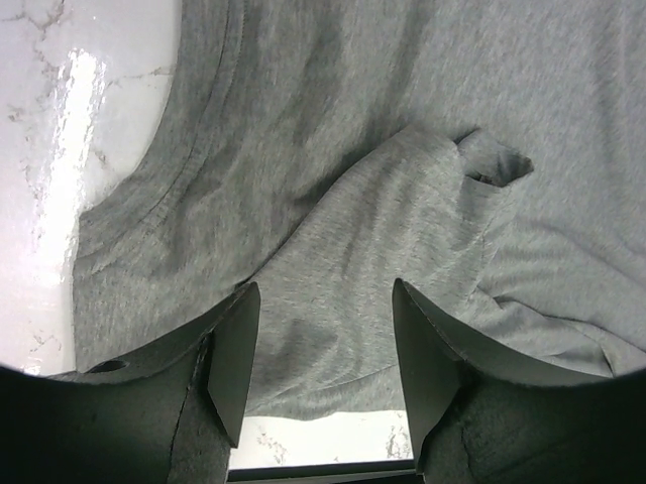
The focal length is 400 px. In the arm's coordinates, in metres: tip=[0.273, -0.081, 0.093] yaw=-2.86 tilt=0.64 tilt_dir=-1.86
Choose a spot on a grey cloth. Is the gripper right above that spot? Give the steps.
Grey cloth: pixel (290, 90)
Where the gripper would land: (269, 227)
Offset right in the image ≈ 0.014 m
Offset up in the image ≈ 0.073 m
Image right, in the arm's axes = (cos(yaw), sin(yaw)) = (cos(-2.86), sin(-2.86)) = (-0.961, -0.278)
Image up, in the arm's axes = (-sin(yaw), cos(yaw)) = (0.278, -0.961)
Move = offset right × image right + offset up × image up = 0.014 × (-0.961, -0.278) + 0.073 × (0.278, -0.961) = (0.007, -0.074) m
Goal = tip + move = (0.273, -0.081) + (0.007, -0.074) = (0.280, -0.155) m
Distance to move = √(0.007² + (-0.074)²) = 0.074 m
Lined up (within 0.02 m)? 0.074 ≥ 0.02, so no
